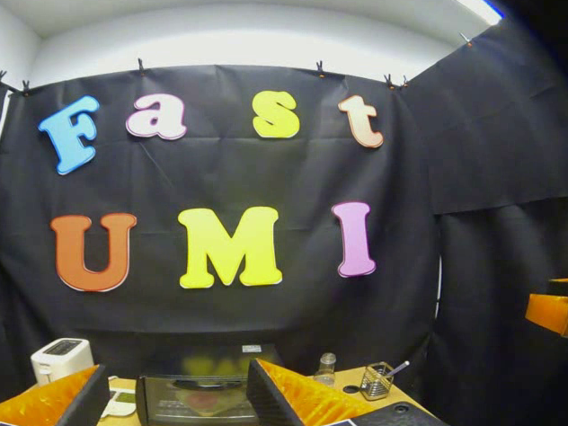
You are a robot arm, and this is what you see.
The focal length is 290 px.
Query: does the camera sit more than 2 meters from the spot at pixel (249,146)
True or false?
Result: False.
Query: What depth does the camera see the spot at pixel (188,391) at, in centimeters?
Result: ~45.3 centimeters.
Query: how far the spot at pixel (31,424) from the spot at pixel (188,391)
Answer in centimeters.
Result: ~53.4 centimeters.
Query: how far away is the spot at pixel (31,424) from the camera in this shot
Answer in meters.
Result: ~0.041 meters.
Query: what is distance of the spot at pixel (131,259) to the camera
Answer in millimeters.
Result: ~779 millimeters.
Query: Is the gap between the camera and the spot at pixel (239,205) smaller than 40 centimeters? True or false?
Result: False.
